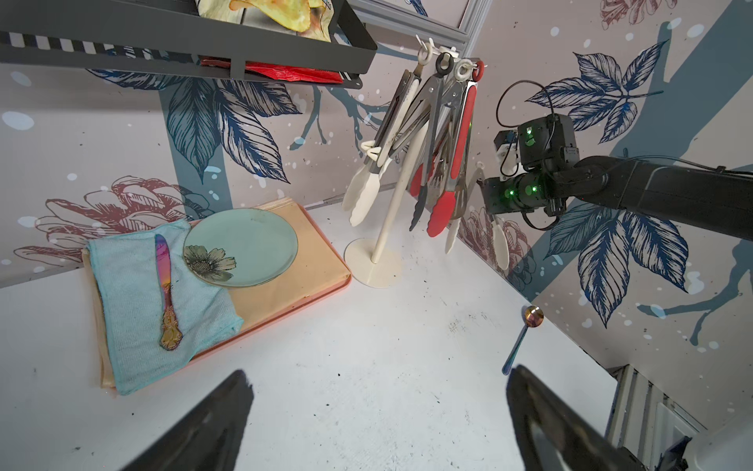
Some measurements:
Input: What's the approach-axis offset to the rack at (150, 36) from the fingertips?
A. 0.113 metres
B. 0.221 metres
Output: B
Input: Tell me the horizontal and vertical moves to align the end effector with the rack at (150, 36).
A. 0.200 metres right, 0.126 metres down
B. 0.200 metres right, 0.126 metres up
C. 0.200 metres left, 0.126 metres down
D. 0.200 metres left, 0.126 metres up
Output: D
